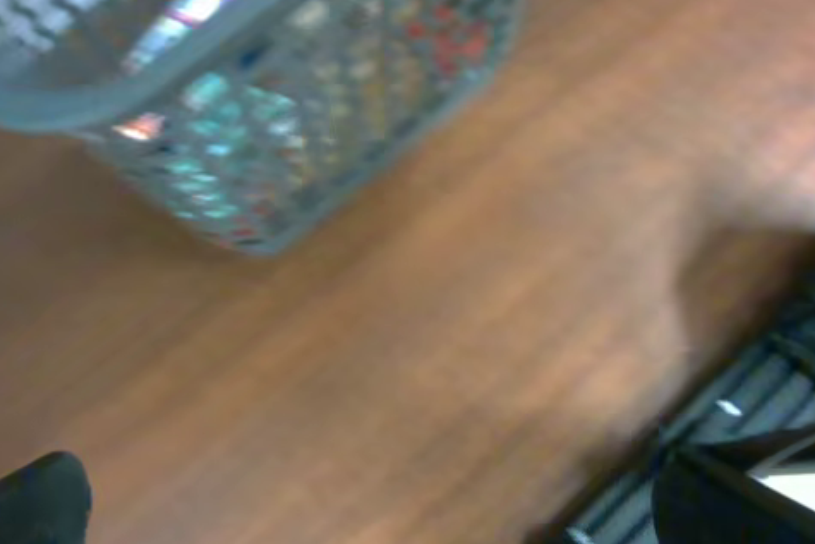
[INFO] lateral correction for the basket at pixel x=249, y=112: left
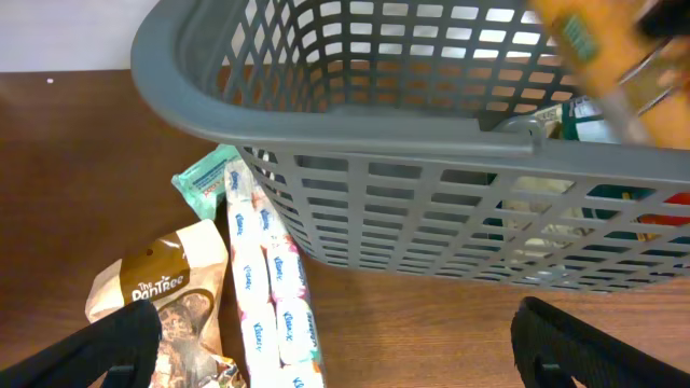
[INFO] lateral correction for the basket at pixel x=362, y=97: right
